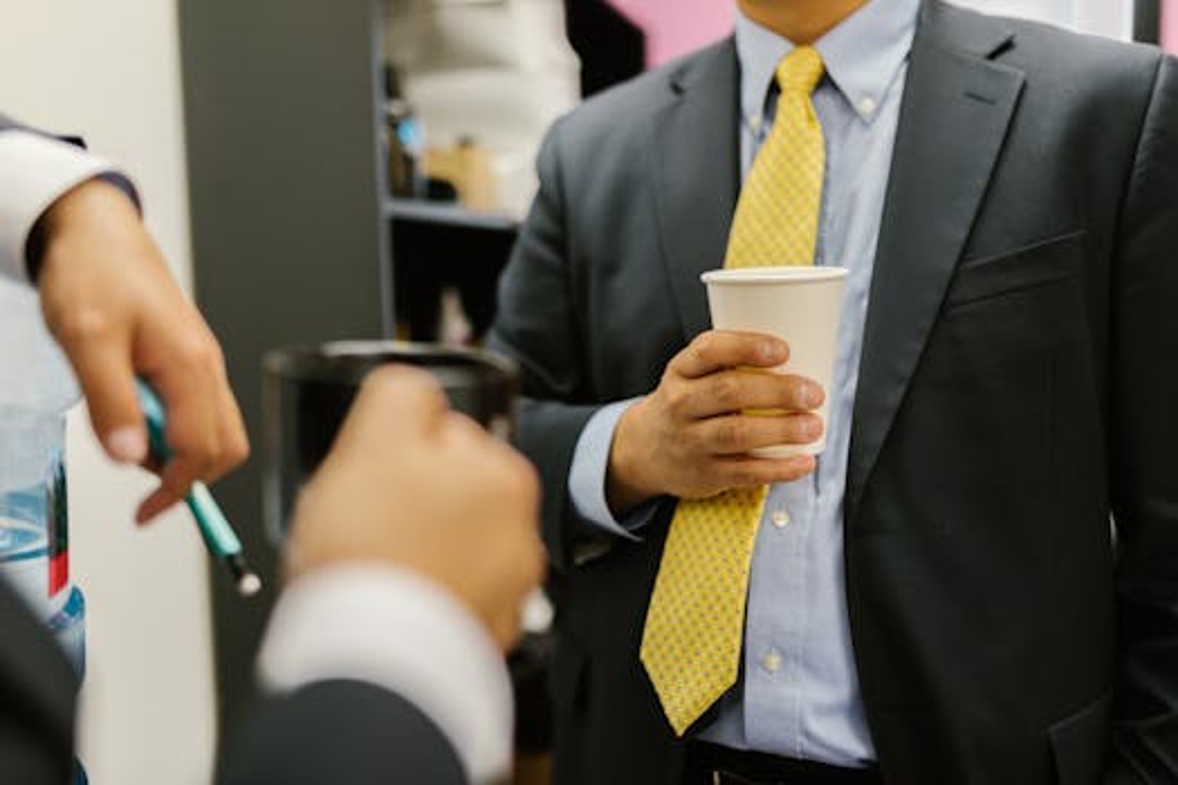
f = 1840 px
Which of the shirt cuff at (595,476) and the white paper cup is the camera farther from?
The shirt cuff.
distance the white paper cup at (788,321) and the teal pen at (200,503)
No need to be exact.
0.4 meters.
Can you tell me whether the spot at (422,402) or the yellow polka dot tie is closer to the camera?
The spot at (422,402).
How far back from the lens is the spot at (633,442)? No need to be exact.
1.3 meters.
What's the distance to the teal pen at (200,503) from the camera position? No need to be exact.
0.9 meters.
